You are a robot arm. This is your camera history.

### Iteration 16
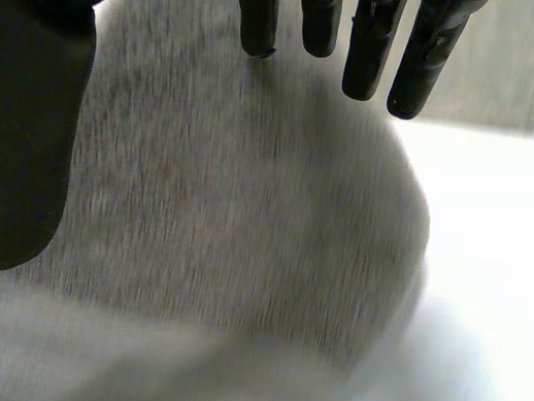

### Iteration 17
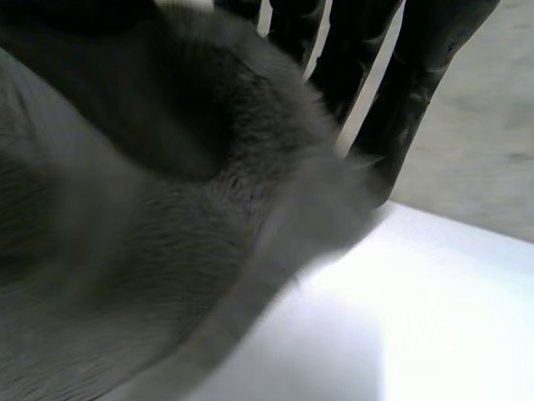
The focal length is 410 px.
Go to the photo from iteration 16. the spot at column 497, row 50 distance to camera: 25 inches.
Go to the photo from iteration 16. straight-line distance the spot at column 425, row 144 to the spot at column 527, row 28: 9 inches.
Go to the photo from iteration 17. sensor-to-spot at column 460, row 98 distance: 22 inches.
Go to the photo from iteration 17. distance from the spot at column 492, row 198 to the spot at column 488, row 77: 6 inches.
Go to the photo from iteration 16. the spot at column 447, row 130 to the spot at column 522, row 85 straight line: 5 inches.
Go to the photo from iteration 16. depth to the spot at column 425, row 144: 24 inches.
